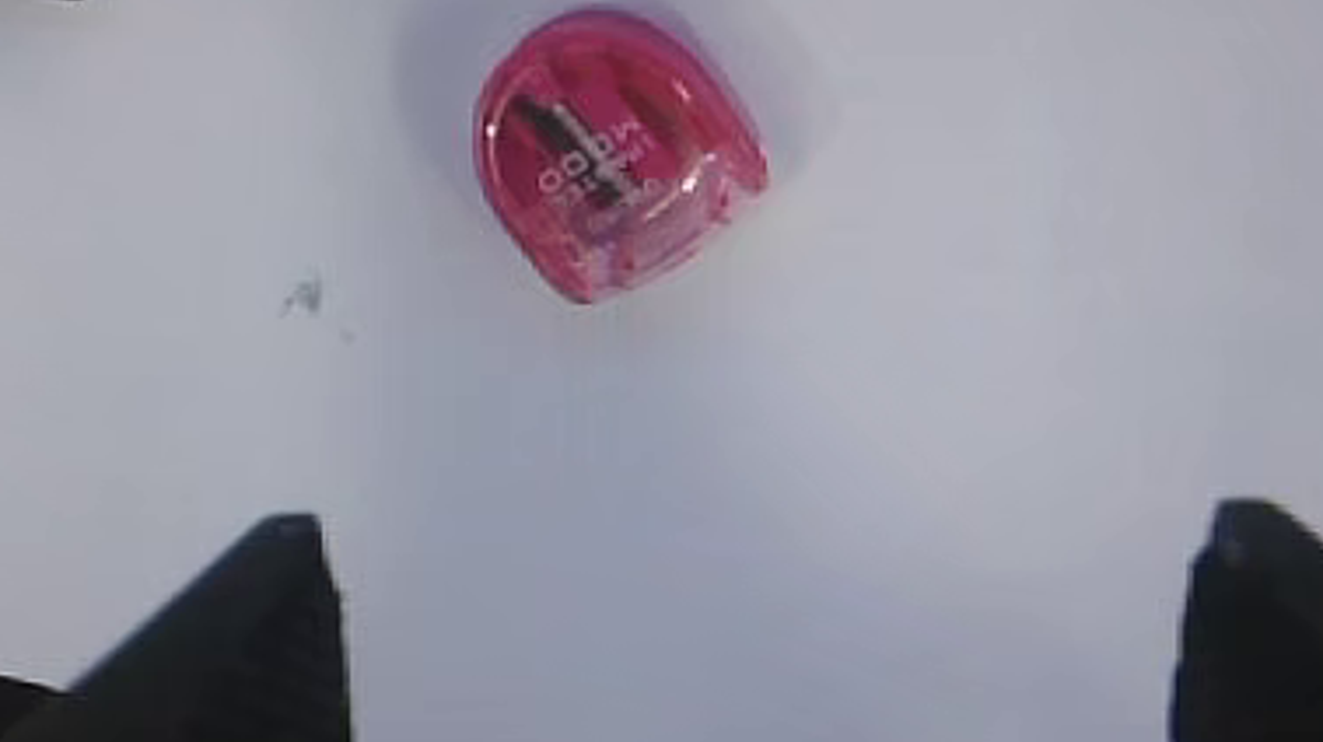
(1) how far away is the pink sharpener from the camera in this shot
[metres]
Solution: 0.250 m.
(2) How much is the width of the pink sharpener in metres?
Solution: 0.037 m.
